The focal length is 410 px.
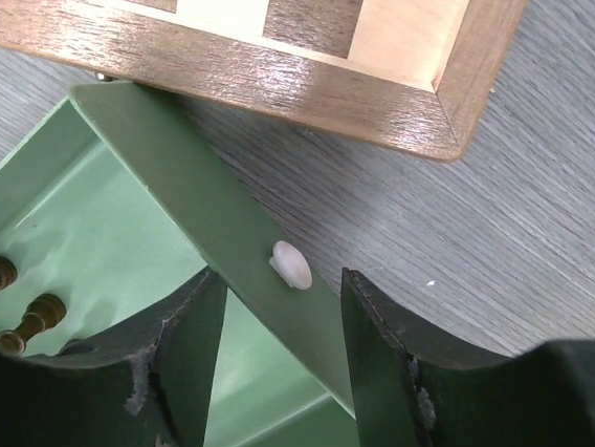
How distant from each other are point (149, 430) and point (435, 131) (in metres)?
0.13

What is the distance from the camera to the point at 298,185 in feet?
0.61

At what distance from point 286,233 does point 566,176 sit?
0.12 meters

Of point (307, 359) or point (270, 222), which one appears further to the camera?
point (270, 222)

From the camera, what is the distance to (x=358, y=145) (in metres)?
0.18

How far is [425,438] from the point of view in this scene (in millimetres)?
64

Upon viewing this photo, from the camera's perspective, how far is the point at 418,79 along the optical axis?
0.473ft

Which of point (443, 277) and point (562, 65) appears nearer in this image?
point (562, 65)

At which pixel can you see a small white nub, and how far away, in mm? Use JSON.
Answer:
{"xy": [290, 265], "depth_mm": 158}

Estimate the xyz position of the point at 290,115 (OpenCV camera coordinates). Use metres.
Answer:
(-0.003, -0.039, 0.151)

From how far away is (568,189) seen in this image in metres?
0.18

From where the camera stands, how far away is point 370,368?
3.77 inches

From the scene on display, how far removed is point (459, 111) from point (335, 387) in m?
0.11

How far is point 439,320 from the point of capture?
20.8cm

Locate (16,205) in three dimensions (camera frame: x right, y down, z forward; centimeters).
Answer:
(-12.3, -0.8, 17.6)

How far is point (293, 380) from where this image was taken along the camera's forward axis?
22.4 centimetres

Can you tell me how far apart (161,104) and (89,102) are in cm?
4.5

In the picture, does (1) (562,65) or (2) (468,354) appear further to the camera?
(1) (562,65)
